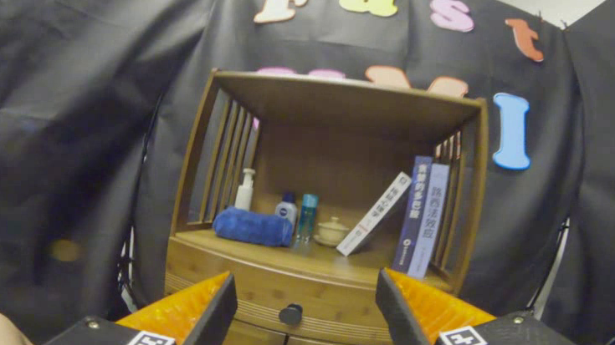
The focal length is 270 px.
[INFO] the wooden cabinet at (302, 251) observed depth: 22.8 inches.
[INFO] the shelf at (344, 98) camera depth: 21.5 inches.
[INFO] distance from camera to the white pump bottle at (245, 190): 29.3 inches.
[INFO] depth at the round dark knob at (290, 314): 15.4 inches.
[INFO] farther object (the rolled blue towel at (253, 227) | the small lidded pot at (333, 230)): The small lidded pot.
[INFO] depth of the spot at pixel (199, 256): 17.8 inches.
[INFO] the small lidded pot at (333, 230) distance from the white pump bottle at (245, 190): 10.7 inches.
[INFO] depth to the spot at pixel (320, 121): 29.5 inches.
